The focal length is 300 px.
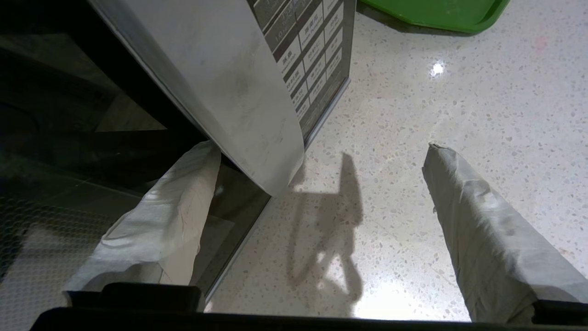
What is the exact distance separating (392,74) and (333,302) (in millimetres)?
239

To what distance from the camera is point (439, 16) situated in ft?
1.064

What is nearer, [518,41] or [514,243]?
[514,243]

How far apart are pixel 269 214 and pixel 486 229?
219 millimetres

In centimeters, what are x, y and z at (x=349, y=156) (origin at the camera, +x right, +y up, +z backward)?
(5.4, 1.0, -29.7)

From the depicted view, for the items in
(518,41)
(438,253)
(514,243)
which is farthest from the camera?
(518,41)

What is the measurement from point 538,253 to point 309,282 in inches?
8.29

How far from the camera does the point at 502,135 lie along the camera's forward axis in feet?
0.934

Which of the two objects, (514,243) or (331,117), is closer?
(514,243)

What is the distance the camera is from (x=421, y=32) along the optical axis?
332 millimetres

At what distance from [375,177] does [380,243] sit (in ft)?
0.205

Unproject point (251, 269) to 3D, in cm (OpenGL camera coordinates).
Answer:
(-4.1, -9.5, -27.3)

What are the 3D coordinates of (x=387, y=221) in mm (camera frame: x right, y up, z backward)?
(84, -50, -273)

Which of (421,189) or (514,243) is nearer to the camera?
(514,243)

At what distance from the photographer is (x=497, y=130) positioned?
28.7cm

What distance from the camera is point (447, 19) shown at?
0.323 m

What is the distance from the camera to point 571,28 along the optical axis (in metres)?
0.310

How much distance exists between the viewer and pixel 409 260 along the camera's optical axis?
26.0cm

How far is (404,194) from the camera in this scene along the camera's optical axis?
0.913 ft

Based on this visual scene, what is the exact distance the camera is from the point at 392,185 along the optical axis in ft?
0.926

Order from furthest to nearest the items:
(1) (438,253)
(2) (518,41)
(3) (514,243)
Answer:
(2) (518,41)
(1) (438,253)
(3) (514,243)

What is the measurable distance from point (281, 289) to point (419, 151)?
0.608 ft

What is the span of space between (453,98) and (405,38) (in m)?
0.088
